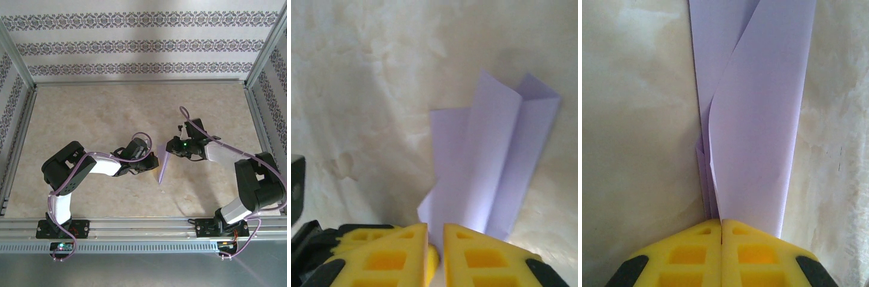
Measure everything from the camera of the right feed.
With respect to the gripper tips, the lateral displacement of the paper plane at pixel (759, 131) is 0.016 meters right.
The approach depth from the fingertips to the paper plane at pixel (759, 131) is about 0.023 meters.
